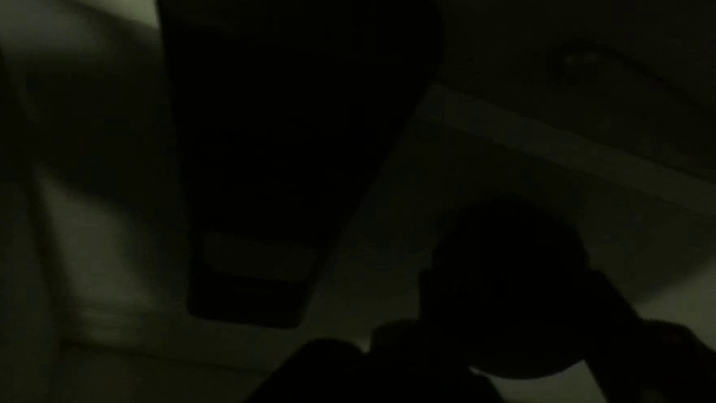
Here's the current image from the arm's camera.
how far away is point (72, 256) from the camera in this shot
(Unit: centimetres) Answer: 27.5
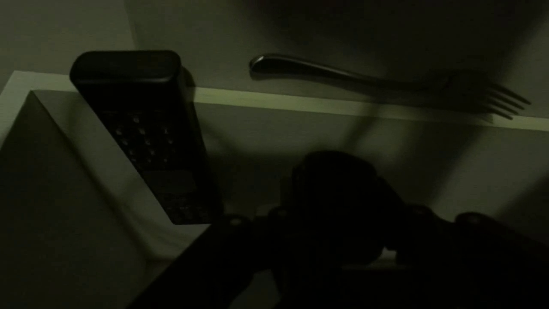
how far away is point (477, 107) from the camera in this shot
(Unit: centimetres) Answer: 22.5
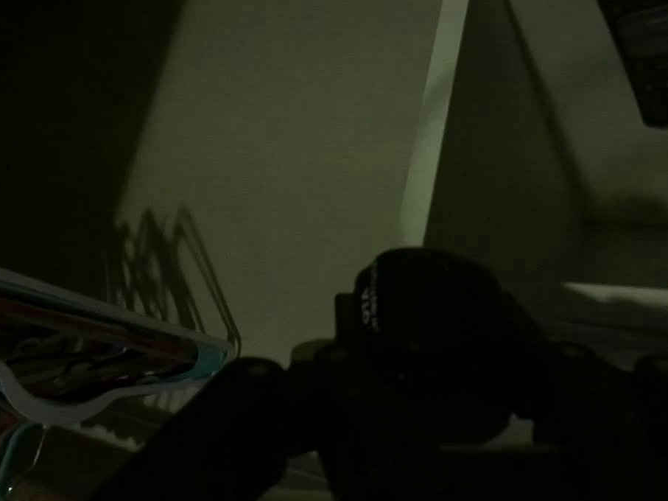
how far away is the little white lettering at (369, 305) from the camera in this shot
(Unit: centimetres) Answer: 15.3
